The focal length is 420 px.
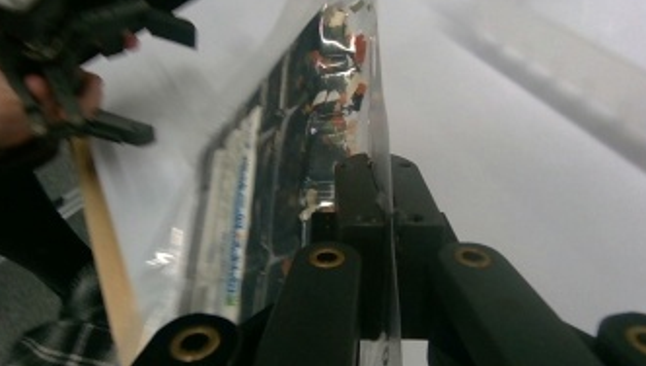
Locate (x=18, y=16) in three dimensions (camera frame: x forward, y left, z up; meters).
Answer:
(0.270, 0.194, 0.106)

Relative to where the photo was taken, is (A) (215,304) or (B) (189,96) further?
(B) (189,96)

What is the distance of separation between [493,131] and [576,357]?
25.0 centimetres

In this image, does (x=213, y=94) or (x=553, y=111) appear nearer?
(x=553, y=111)

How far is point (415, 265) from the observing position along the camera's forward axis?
79 millimetres

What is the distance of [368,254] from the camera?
0.080 metres

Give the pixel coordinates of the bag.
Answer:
(314, 156)

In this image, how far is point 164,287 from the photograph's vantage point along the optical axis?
0.986 feet

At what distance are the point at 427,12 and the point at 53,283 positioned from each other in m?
0.501

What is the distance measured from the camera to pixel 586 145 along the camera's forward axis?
0.253 m

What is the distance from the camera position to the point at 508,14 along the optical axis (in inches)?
11.08

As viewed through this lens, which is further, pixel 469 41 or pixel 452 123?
pixel 469 41

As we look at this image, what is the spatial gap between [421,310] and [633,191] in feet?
0.716

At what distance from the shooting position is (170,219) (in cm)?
33.0

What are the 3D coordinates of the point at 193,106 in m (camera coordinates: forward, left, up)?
(0.388, 0.118, 0.071)

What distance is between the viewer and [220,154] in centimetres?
34.7

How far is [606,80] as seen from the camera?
0.240 meters

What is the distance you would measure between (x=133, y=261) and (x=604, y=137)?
33.2 centimetres

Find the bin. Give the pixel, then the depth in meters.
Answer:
(625, 39), 0.282 meters
